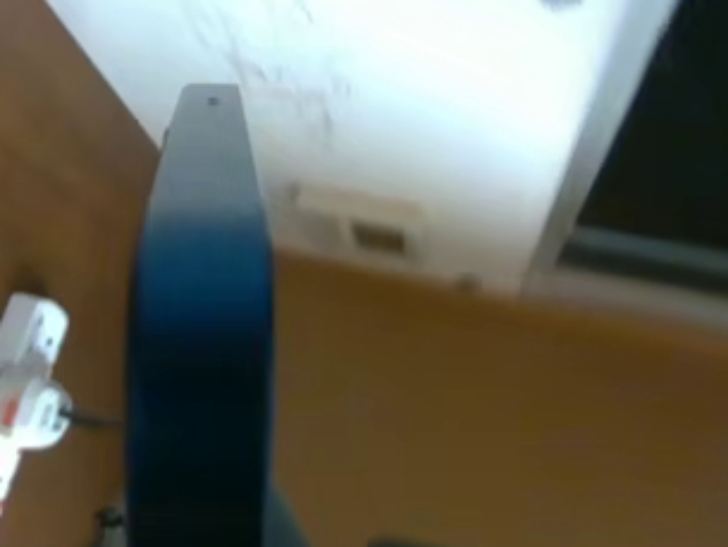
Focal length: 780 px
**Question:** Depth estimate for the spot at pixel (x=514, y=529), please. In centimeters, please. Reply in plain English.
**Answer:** I'd estimate 85.2 centimeters.

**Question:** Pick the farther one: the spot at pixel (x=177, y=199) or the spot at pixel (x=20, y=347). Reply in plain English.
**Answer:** I'd go with the spot at pixel (x=20, y=347).

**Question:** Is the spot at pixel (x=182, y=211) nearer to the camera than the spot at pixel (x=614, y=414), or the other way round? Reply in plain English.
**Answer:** The spot at pixel (x=182, y=211), it seems.

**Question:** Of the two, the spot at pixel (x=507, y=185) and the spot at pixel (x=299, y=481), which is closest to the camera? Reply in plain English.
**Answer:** The spot at pixel (x=507, y=185), it seems.

